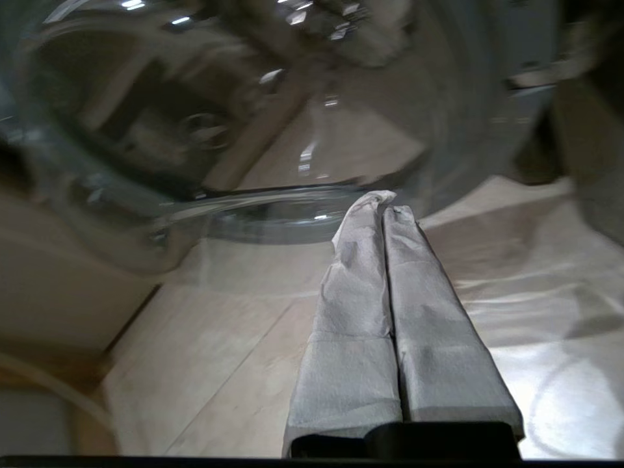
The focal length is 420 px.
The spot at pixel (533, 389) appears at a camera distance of 66.6 cm.
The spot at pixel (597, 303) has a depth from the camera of 64.8 cm.
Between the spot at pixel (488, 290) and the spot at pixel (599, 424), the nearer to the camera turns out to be the spot at pixel (599, 424).
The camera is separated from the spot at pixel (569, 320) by 66.6 cm.
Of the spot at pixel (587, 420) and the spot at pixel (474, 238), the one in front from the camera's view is the spot at pixel (587, 420).
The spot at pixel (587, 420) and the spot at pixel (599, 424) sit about 1.6 cm from each other.
